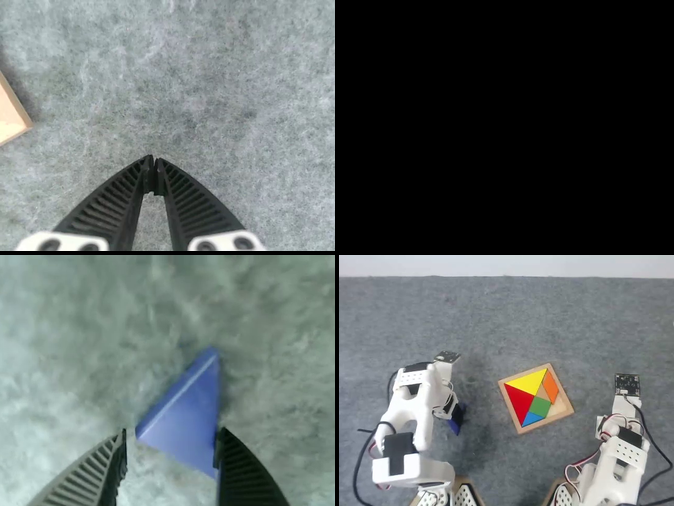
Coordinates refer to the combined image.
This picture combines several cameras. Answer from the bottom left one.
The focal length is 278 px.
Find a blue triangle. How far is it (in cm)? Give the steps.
Position in the image: (182, 417)
Edges: (148, 410), (219, 413)
Apparent span = sqrt((219 - 148)**2 + (413 - 410)**2) = 71 px
Physical span ~ 2.9 cm
Depth = focal length * physical span / apparent span = 278 * 2.9 / 71 = 11.4 cm
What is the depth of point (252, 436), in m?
0.14
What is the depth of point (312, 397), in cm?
12.3
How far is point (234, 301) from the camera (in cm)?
9.5
